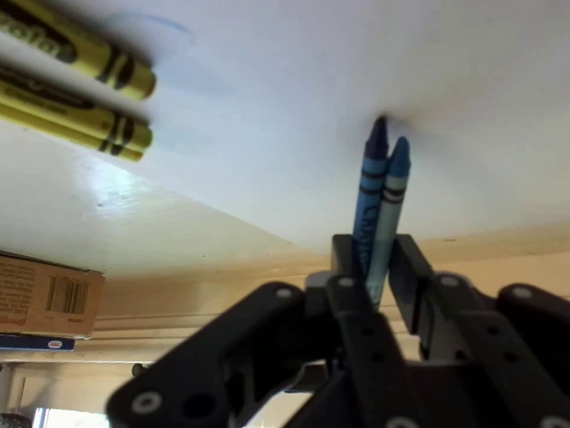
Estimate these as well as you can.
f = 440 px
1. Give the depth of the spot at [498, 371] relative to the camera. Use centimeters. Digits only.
8.3
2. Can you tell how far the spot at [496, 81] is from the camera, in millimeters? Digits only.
115
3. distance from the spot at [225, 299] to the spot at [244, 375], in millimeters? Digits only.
296
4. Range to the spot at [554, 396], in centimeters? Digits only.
7.4
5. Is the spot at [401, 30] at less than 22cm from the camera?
yes
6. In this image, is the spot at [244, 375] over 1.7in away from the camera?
yes
